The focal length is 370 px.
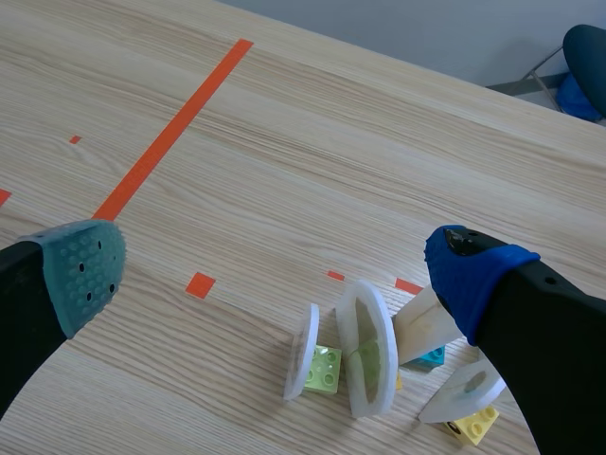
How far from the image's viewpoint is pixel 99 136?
0.391 meters

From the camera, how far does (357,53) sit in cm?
50.2

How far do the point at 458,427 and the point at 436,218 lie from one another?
0.632 ft

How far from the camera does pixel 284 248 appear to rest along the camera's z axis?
349 millimetres

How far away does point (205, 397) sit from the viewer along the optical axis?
0.923 feet

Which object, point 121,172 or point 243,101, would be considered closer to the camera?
point 121,172

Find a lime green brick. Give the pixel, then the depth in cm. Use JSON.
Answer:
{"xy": [325, 368], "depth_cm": 28.8}

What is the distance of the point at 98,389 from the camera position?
276 mm

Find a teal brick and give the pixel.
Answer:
(434, 358)

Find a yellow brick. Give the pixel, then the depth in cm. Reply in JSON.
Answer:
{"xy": [477, 424], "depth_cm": 27.3}

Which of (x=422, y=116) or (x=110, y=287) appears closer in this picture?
(x=110, y=287)

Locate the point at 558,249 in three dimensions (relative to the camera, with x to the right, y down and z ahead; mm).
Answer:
(257, 25, 378)

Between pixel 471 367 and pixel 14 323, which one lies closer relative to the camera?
pixel 14 323

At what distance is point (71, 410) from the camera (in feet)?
0.878

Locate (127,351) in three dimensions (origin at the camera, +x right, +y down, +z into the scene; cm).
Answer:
(-14.4, 9.9, 29.2)

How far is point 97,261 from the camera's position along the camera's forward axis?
0.099 meters

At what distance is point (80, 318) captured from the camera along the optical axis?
0.096m

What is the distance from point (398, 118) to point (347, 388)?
1.024 ft

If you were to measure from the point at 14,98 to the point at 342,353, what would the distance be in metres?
0.444

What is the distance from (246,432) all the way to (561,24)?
5.241ft
